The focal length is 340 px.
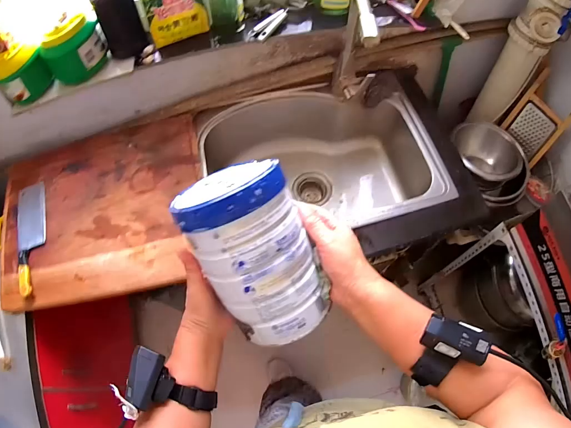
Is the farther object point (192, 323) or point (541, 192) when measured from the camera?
point (541, 192)

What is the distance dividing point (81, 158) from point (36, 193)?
0.478 feet

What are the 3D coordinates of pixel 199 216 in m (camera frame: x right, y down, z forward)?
(-0.082, 0.003, 0.317)

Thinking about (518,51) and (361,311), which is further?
(518,51)

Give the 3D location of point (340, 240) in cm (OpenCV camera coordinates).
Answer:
(6.0, 2.9, 37.4)

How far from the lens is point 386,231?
2.346 ft

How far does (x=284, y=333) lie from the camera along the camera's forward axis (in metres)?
0.366

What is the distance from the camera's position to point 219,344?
39.2 cm

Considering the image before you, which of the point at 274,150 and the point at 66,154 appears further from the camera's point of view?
the point at 274,150

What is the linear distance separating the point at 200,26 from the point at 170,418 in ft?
2.386

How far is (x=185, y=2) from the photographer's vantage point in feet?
1.953

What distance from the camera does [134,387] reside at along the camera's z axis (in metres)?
0.300

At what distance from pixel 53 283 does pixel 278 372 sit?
94.6 centimetres

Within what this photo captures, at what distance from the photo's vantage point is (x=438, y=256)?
1228 mm

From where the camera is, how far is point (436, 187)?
0.745 meters

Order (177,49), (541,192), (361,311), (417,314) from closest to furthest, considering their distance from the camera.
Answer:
(417,314) < (361,311) < (177,49) < (541,192)

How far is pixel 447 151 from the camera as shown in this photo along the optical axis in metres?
0.765

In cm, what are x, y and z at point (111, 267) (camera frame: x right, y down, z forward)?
(-34.8, 11.1, 61.6)

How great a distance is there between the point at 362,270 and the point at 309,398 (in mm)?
907

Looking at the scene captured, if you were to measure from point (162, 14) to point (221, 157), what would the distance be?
0.405 metres

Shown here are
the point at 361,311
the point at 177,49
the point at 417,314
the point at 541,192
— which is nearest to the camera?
the point at 417,314

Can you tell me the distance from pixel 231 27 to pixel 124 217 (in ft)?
1.553

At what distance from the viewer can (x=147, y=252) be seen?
2.105ft
